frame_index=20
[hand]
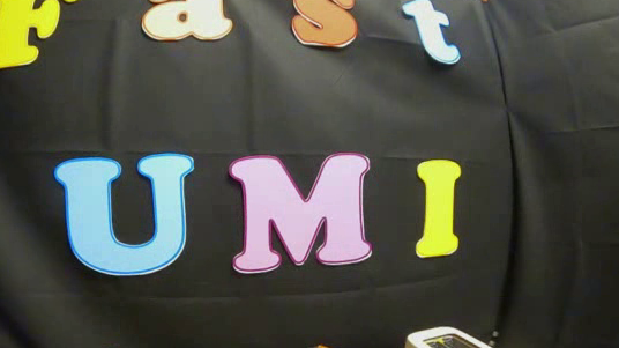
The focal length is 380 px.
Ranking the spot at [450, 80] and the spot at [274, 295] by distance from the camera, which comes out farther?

the spot at [450, 80]

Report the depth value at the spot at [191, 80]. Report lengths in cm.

approx. 87.2 cm

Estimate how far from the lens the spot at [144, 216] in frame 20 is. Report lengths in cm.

approx. 79.7 cm

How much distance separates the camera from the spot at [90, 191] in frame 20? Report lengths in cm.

approx. 75.4 cm

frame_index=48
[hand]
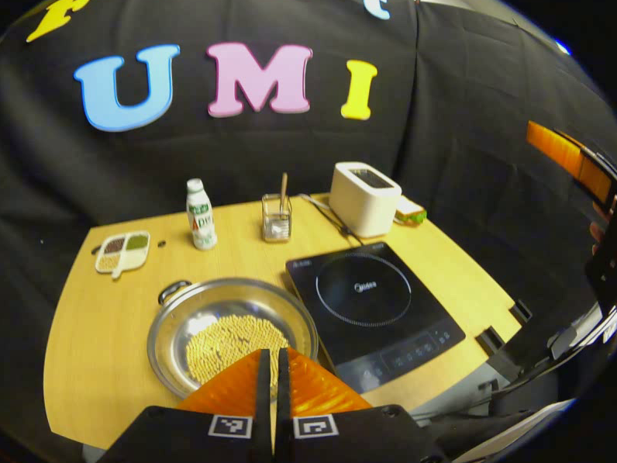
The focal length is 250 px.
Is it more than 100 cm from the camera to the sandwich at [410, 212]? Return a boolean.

false

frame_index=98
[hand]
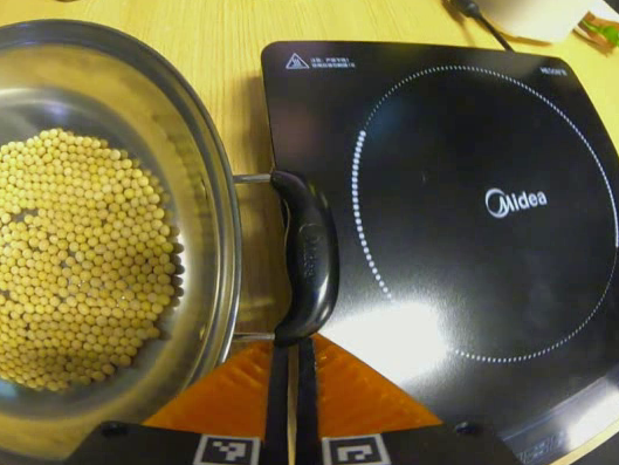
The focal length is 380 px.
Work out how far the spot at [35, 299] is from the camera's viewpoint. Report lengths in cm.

approx. 16.8 cm

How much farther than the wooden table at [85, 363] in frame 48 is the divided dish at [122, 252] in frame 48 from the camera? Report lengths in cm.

approx. 27.2 cm

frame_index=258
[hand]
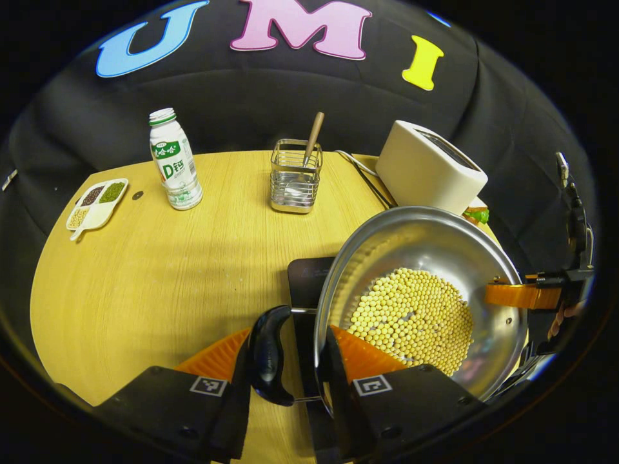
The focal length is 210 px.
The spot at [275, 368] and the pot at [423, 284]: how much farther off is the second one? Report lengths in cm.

approx. 13.7 cm

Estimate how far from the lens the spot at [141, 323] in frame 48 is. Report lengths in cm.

approx. 39.8 cm

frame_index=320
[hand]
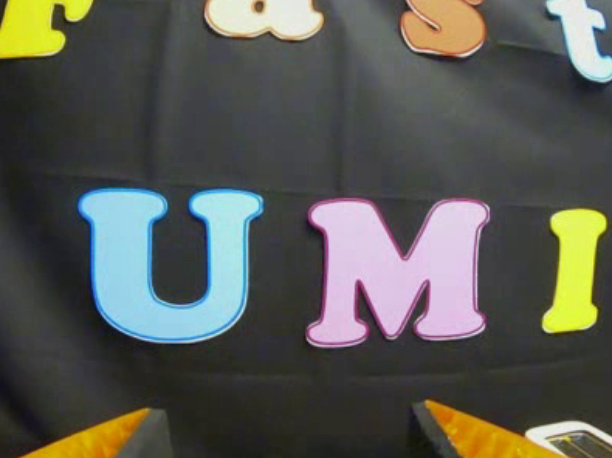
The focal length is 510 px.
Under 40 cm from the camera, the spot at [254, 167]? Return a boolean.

false

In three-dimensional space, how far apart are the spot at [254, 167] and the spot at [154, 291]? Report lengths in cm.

approx. 32.3 cm

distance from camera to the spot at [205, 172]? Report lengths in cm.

approx. 90.4 cm

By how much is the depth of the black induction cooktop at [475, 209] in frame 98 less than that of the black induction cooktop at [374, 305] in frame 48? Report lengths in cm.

26.0 cm

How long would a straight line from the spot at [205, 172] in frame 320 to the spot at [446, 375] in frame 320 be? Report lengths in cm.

approx. 66.1 cm

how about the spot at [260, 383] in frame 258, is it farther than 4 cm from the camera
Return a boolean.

true

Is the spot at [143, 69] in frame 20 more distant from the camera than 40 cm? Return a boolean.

true

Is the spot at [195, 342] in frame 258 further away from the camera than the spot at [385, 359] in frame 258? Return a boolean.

true

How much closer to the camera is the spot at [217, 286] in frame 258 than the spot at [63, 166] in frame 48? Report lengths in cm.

22.7 cm

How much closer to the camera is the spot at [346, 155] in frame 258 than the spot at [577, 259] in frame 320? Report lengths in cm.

46.7 cm

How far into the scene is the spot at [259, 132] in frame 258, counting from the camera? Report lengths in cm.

approx. 51.9 cm

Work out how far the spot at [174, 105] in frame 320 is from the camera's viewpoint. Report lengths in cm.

approx. 90.0 cm

